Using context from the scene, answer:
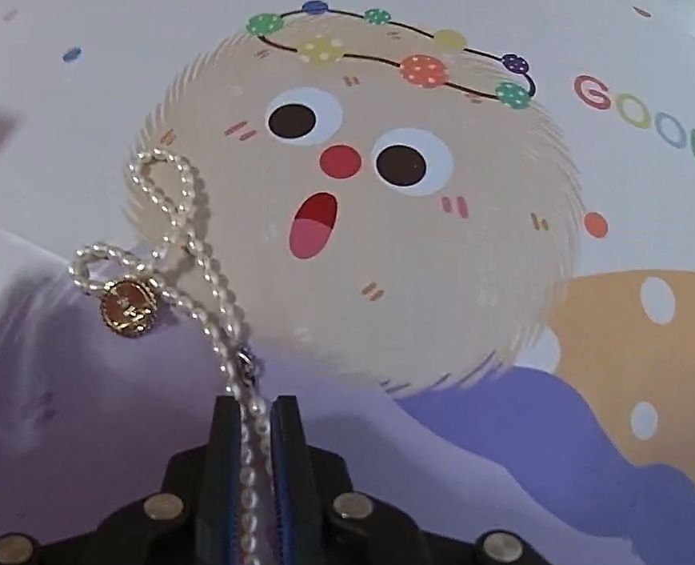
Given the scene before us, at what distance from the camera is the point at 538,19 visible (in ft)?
0.686

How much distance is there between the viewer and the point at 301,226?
162 mm

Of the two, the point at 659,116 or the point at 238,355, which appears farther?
the point at 659,116

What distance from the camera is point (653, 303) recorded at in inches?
6.11

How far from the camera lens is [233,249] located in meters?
0.159

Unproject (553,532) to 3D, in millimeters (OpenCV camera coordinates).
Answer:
(67, 75, 127)

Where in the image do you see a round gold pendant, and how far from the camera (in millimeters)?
(128, 310), 148 millimeters

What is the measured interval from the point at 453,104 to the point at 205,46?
11.2cm

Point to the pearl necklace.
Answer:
(170, 212)

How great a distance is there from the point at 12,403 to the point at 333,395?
0.110 meters

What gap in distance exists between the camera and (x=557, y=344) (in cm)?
14.9

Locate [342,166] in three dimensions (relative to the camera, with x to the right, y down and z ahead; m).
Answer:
(-0.001, -0.041, 0.172)

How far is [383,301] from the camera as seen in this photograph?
153 millimetres

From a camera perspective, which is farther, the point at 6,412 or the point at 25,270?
the point at 25,270

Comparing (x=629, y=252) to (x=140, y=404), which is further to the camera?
(x=629, y=252)

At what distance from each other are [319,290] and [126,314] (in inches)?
2.49

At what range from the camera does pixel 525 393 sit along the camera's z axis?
143mm

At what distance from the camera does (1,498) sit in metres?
0.123

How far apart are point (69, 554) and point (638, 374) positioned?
16.9 centimetres
